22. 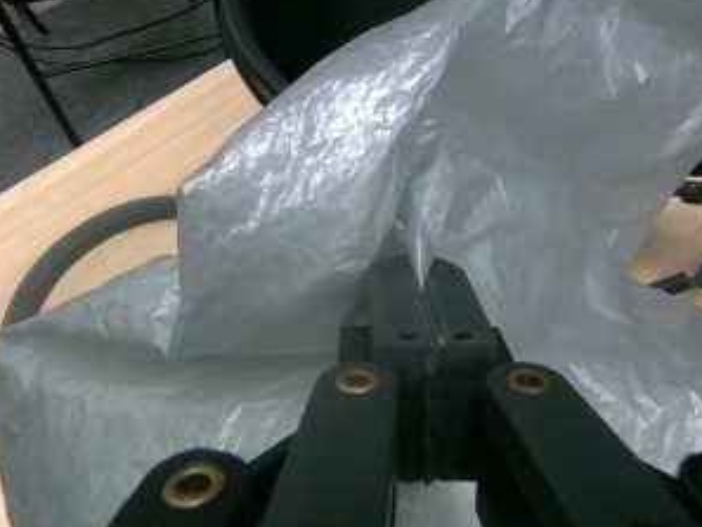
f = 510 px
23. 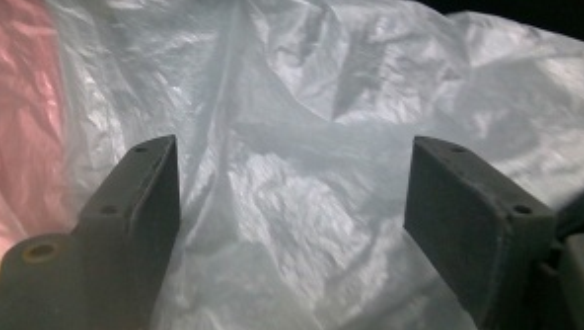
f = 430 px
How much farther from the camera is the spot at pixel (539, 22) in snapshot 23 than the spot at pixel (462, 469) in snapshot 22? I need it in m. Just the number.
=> 0.137
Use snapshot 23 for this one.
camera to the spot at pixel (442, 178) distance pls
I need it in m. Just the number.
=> 0.091
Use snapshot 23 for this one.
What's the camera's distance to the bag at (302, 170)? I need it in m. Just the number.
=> 0.134
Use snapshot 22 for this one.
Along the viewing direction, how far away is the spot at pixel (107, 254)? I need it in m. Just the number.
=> 0.470
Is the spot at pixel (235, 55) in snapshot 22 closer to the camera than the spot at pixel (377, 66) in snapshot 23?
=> No.
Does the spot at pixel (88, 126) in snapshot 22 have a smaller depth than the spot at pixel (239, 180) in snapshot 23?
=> No.
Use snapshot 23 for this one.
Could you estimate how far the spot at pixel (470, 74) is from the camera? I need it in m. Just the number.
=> 0.169
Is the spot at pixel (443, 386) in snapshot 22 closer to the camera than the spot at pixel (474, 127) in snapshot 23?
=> Yes.
